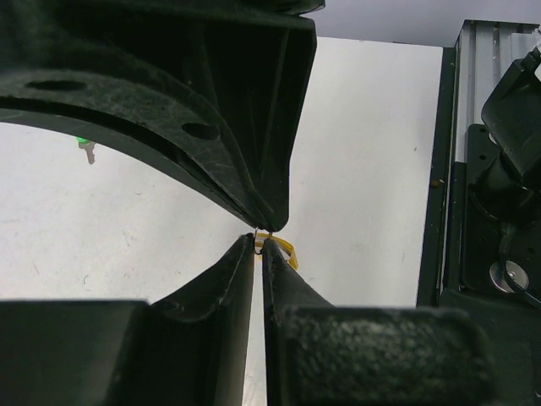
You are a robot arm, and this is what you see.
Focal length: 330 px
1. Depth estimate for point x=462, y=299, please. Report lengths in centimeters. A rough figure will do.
29 centimeters
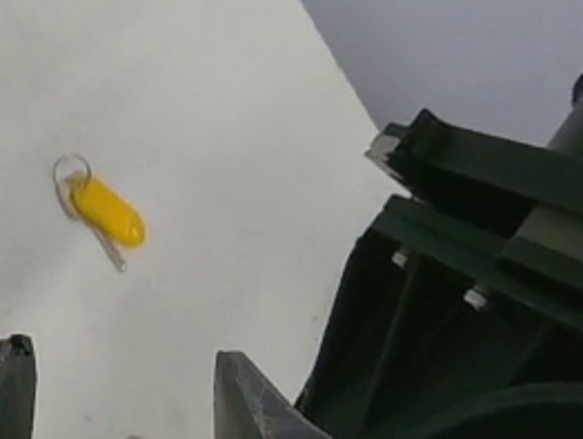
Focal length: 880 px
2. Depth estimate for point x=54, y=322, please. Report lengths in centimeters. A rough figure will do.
38 centimeters
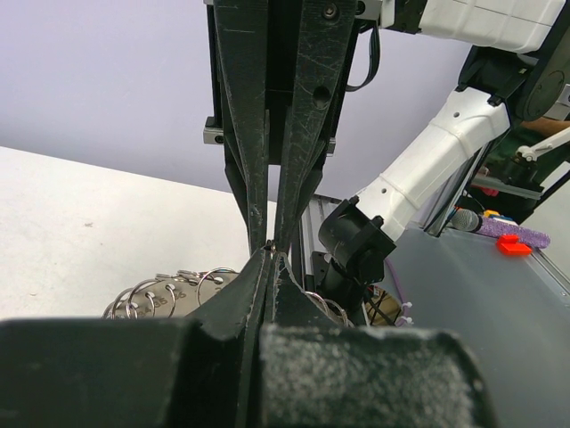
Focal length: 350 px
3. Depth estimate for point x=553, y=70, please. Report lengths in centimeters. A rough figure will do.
36 centimeters
